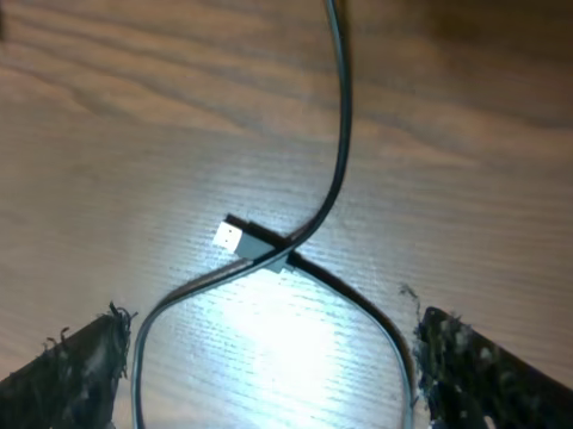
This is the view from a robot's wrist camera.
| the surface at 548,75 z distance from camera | 166 millimeters |
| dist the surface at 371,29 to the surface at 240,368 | 196 millimeters |
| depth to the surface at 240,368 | 231 millimeters |
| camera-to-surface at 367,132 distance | 184 millimeters |
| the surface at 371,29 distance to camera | 173 millimeters |
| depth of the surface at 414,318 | 203 millimeters |
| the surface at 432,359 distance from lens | 90 millimeters |
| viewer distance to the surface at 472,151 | 178 millimeters |
